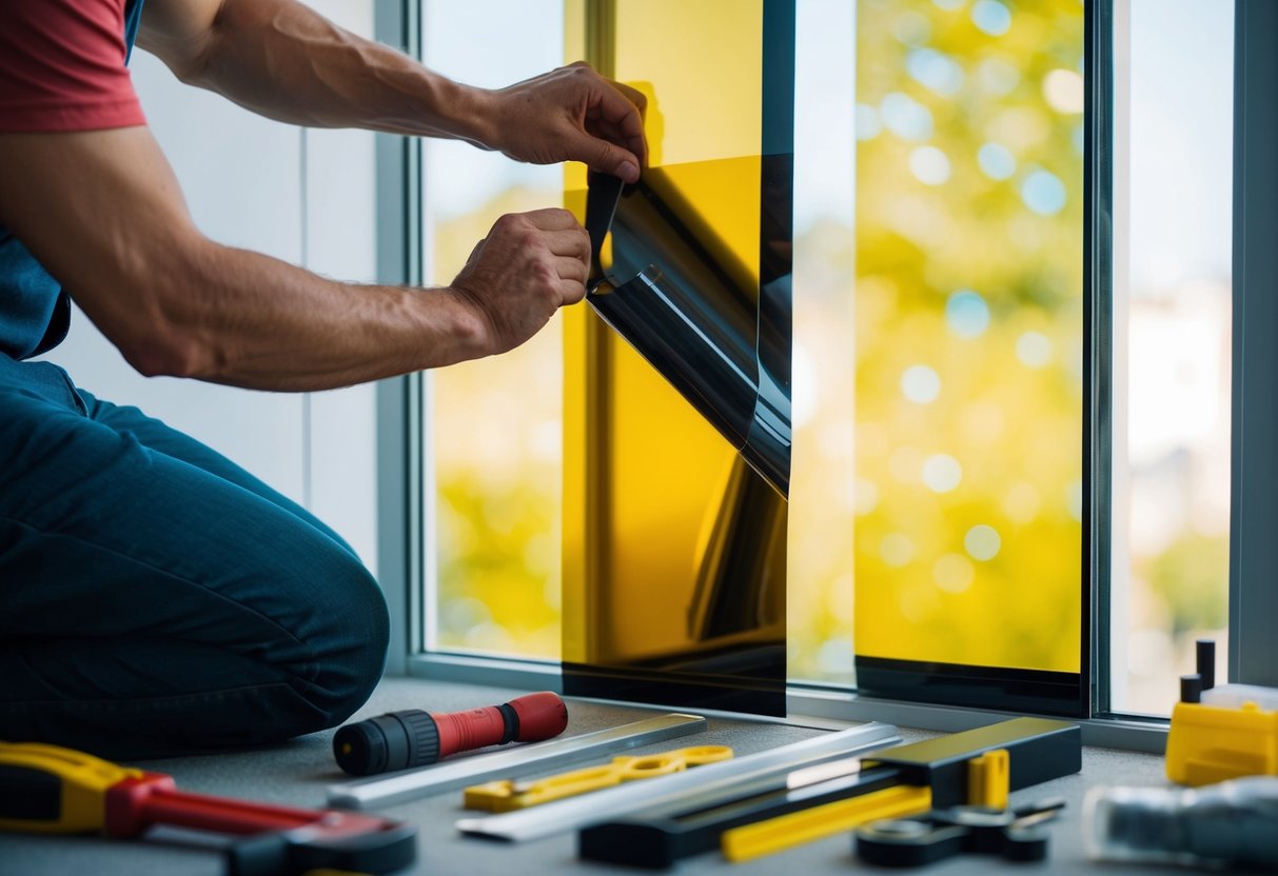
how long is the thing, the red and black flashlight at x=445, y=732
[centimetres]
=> I make the red and black flashlight at x=445, y=732 about 17.0 centimetres.
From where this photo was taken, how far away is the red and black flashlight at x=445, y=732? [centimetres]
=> Close to 146.4 centimetres.
